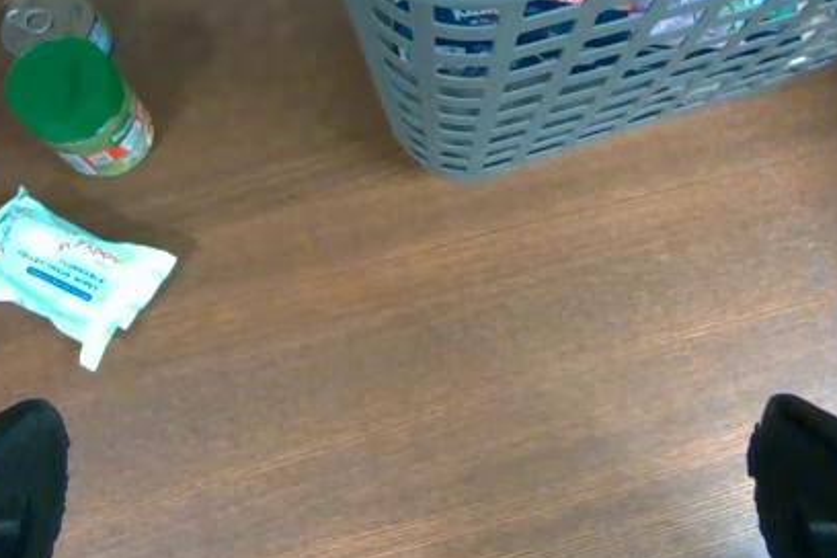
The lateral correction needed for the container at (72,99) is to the left.
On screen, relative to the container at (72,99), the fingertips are lower.
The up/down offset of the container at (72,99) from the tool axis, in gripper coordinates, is 5.4 cm down.
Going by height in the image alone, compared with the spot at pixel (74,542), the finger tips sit higher.
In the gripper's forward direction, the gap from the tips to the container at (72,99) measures 32.8 cm.
